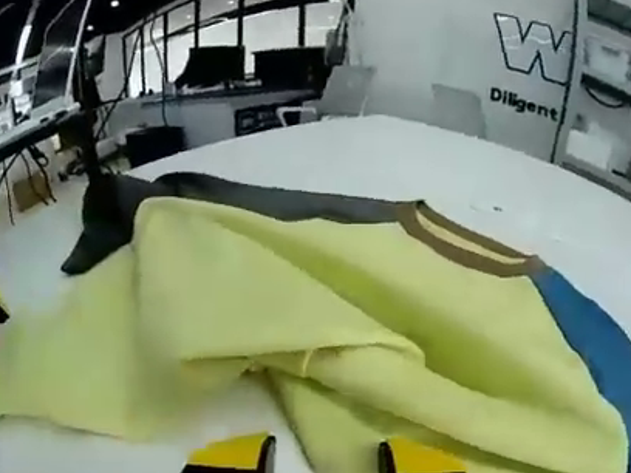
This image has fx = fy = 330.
### Need to know the nearer one: the surface at (480,323) or the surface at (464,402).
a: the surface at (464,402)
b: the surface at (480,323)
a

### Determine whether the surface at (293,101) is located at a distance greater than 4000 mm from the camera.
a: Yes
b: No
b

### Which object lies further away from the lens, the surface at (421,33) or the surface at (365,444)?
a: the surface at (421,33)
b: the surface at (365,444)
a

